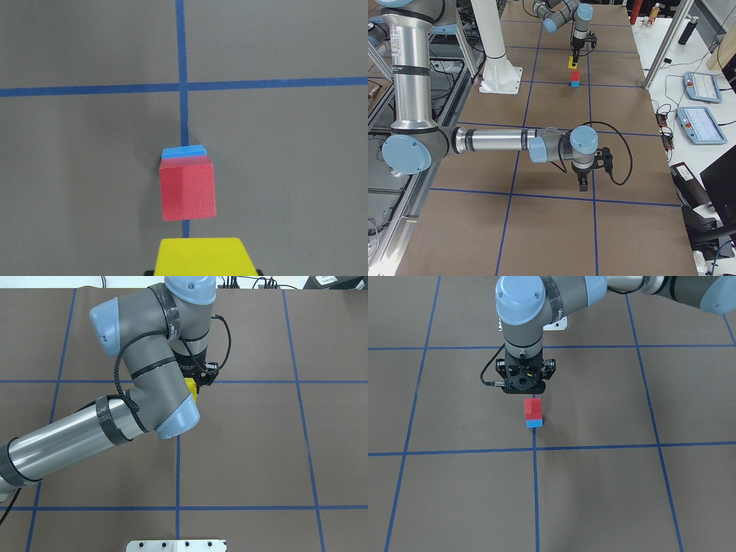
The red block @ (x=187, y=190) has a depth from the camera of 0.25 metres.
Looking through the camera, the yellow block @ (x=201, y=256) is about 0.14 metres away.
The camera is separated from the spot at (x=196, y=52) by 0.32 metres.
Along the camera's viewing axis, the spot at (x=310, y=265) is 0.36 metres out.
Seen from the camera, the spot at (x=123, y=112) lies at a depth of 0.33 metres.
The depth at the spot at (x=98, y=75) is 0.32 metres.
Looking at the spot at (x=51, y=250) and the spot at (x=195, y=164), the camera sits closer to the spot at (x=195, y=164).
